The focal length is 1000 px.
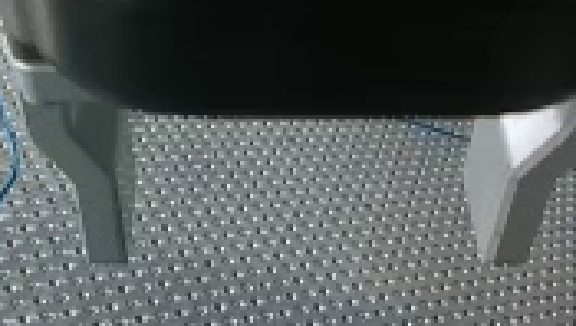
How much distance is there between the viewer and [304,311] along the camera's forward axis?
0.666m

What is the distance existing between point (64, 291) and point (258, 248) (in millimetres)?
155

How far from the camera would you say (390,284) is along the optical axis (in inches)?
28.40

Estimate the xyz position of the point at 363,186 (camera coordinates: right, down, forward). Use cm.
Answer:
(6.2, 1.9, 82.9)

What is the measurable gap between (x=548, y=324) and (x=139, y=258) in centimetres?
30.1

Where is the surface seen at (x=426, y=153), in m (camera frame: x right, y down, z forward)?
(0.124, -0.009, 0.911)

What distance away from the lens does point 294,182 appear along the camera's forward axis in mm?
801

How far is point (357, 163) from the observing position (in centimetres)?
85.8

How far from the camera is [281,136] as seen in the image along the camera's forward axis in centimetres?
86.2

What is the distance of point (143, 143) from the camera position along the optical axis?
2.583 feet

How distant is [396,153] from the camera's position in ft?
2.935

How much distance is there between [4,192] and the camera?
0.657 meters

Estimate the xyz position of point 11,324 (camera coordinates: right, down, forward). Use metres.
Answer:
(-0.162, 0.095, 0.576)

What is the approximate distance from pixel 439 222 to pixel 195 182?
8.01 inches

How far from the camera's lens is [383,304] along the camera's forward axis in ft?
2.293
